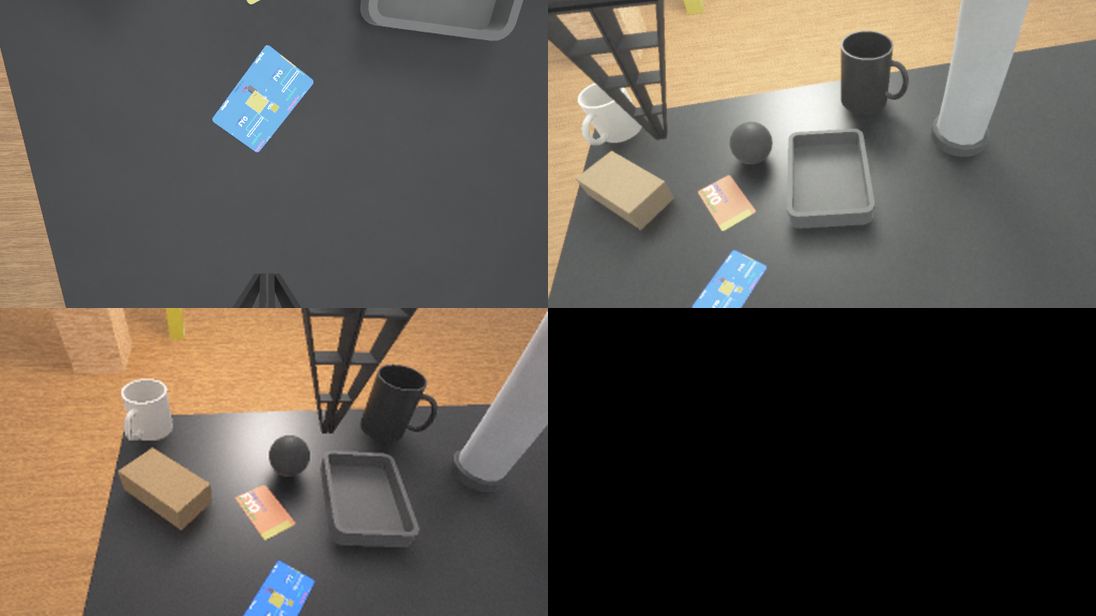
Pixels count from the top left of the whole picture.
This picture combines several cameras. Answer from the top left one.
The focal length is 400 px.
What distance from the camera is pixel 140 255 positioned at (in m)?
0.420

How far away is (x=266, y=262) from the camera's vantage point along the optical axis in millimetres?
424

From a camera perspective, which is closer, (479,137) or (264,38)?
(264,38)

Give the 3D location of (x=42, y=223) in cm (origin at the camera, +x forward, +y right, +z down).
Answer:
(139.1, -80.2, 24.2)

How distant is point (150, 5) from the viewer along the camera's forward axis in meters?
0.339

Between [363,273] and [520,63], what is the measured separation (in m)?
0.253

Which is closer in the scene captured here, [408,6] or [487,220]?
[408,6]

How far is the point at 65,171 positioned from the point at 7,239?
1290mm

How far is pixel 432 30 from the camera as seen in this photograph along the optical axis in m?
0.320

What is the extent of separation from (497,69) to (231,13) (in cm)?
24.2

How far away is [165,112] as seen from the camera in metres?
0.370

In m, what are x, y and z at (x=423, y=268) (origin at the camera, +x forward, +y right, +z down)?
(0.430, 0.160, 0.123)

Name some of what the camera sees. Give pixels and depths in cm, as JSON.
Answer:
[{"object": "card", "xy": [263, 99], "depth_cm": 36.6}]

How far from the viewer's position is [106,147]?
380 mm

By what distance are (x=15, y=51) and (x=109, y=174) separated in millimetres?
133

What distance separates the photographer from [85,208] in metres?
0.401

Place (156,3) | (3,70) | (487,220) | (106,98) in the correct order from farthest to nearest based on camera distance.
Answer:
(3,70) > (487,220) > (106,98) > (156,3)

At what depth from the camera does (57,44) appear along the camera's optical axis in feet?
1.143
